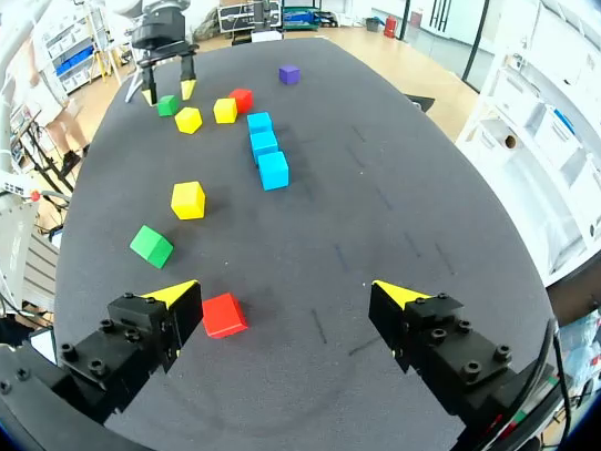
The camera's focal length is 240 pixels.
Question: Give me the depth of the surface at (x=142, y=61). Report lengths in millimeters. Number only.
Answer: 284

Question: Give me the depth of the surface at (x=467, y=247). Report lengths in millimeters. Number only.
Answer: 241

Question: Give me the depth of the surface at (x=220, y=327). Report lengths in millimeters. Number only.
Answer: 168

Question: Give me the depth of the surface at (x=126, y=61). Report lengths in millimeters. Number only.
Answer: 2322

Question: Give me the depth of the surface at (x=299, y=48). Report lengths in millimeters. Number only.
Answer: 530

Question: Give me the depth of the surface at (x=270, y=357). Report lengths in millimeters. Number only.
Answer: 183

